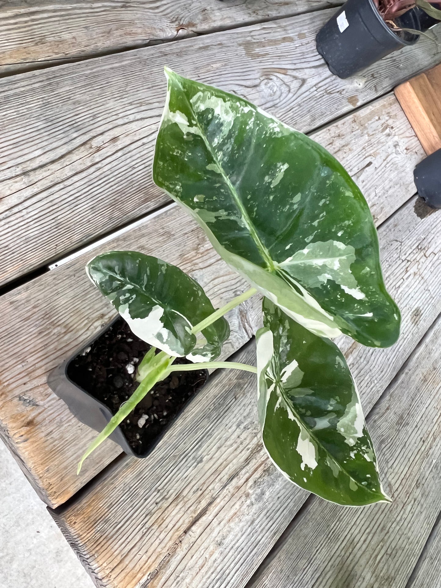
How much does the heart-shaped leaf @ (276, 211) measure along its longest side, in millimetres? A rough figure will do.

175

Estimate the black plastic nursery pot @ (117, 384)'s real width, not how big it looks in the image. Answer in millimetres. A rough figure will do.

90

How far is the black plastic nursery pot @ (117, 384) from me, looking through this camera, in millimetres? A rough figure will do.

359

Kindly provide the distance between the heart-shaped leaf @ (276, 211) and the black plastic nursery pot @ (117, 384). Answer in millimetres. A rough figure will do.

176

